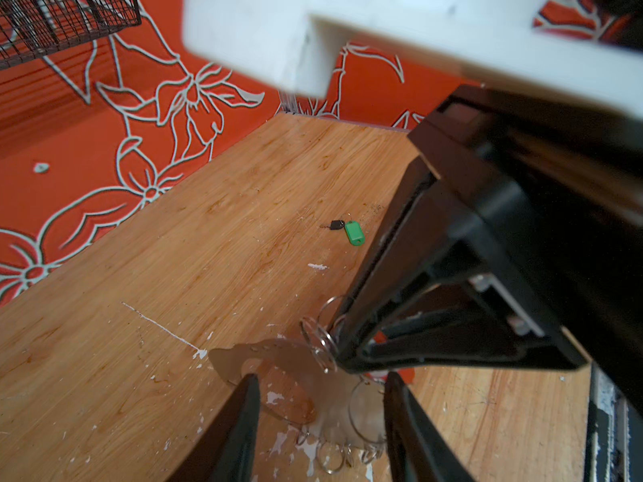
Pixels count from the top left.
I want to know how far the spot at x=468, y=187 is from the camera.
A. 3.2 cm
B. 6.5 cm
B. 6.5 cm

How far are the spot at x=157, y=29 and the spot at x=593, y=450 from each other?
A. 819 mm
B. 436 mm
A. 819 mm

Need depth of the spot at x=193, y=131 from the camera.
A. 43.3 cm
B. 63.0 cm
B. 63.0 cm

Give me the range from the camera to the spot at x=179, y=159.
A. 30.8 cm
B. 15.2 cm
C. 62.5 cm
C. 62.5 cm

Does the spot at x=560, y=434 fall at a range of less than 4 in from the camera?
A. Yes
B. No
B. No

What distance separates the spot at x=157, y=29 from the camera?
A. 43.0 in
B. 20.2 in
B. 20.2 in

